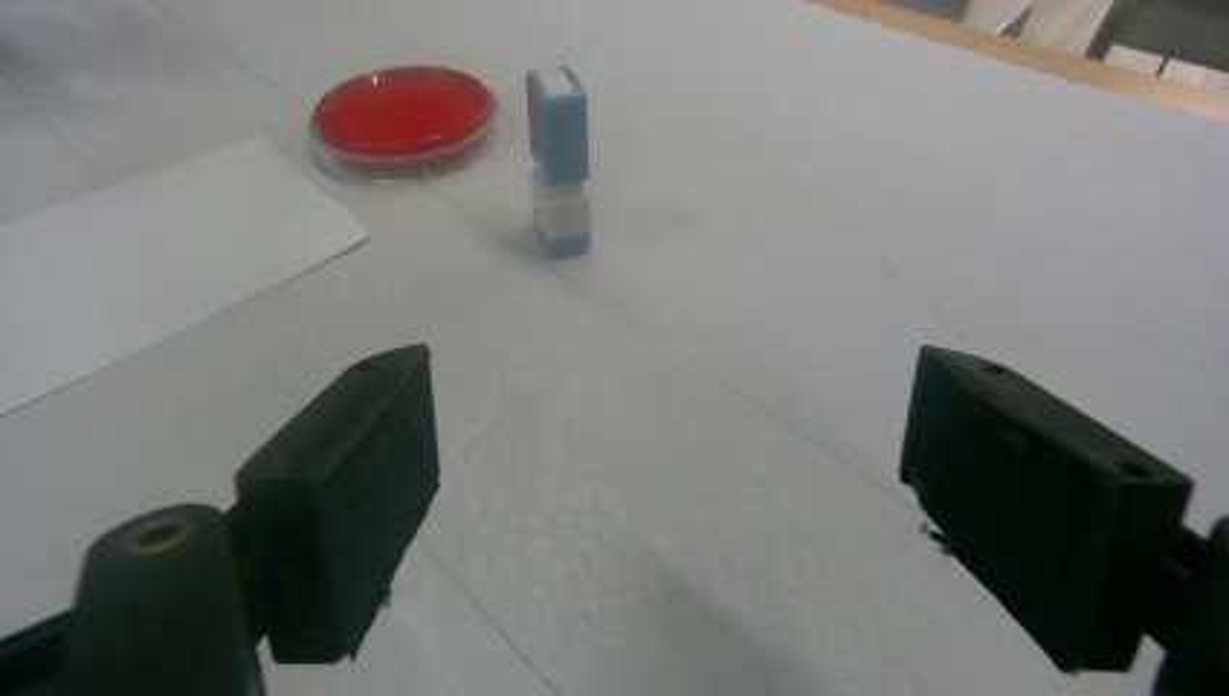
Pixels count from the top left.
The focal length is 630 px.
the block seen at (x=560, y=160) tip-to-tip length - 2.4 in
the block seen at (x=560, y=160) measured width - 0.7 in
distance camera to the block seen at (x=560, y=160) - 7.8 in
